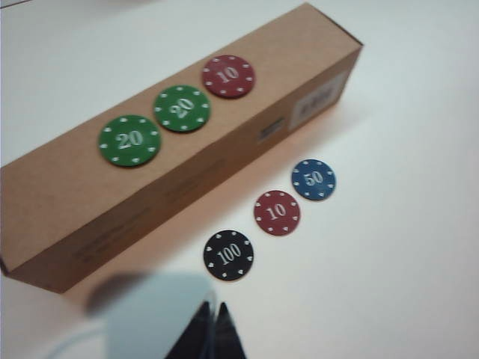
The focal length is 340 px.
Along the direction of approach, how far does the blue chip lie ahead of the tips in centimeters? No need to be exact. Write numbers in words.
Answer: Nineteen centimetres.
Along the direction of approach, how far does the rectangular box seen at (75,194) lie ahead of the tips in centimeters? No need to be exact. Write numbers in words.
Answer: Eleven centimetres.
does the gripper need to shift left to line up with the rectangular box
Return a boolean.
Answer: True
